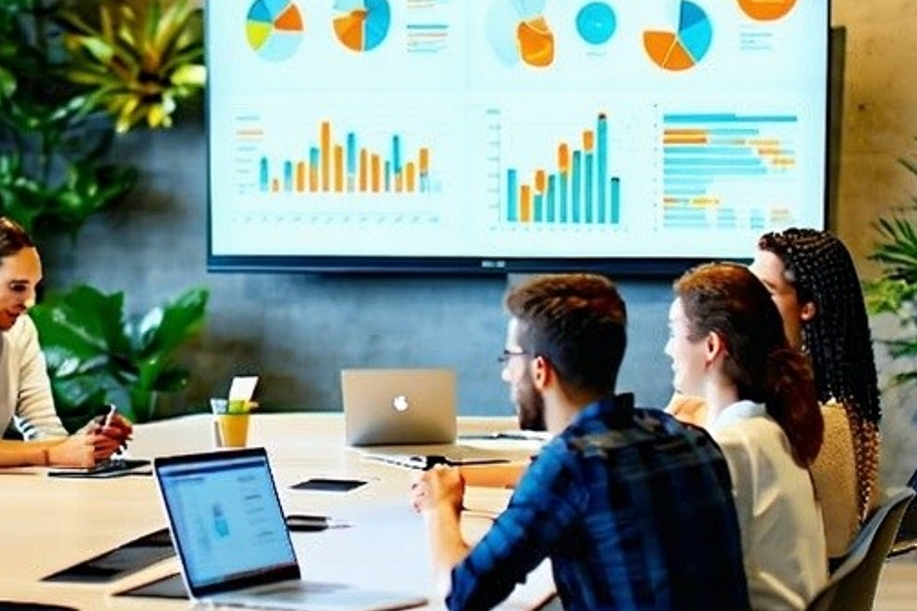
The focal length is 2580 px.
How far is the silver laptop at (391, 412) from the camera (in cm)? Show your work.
Endpoints: (342, 406), (456, 406)
Actual span ≈ 29.2 cm
Apparent span = 456 - 342 = 114 px
Distance = focal length · actual span / apparent span = 2580 · 29.2 / 114 = 660.8 cm
